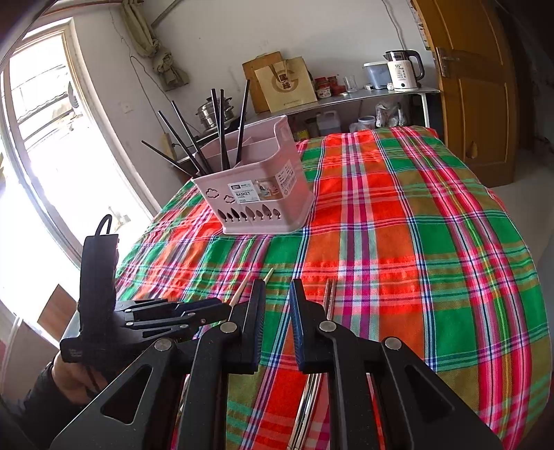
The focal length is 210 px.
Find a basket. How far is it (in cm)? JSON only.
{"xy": [262, 196], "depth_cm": 27.1}
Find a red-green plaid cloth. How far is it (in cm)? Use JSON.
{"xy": [431, 264], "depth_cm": 17.0}
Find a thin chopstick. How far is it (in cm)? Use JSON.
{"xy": [189, 153], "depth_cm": 30.1}
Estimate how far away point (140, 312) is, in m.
0.178
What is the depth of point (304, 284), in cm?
22.2
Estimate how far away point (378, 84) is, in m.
0.969
